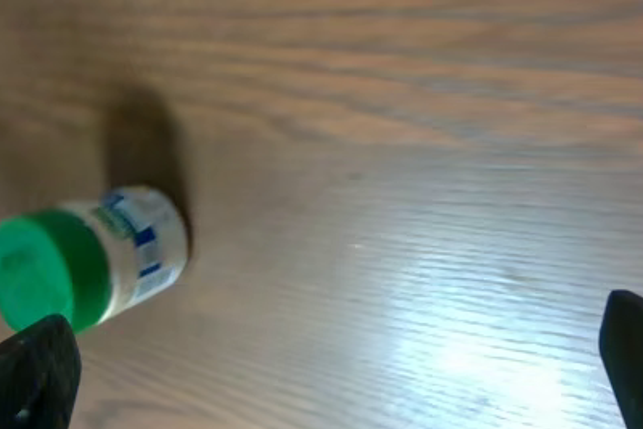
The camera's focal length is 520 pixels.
Input: To move the green cap at [49, 280] farther from the frame's centre, would a left or right pan of the camera help?
Output: right
Input: If a curtain were drawn across the photo starting from the left edge, would the round container at [84, 256] be hidden before the centre is?
Output: yes
Input: Which way should the green cap at [49, 280] slide to get farther from the centre of the photo, right or left?
Output: left
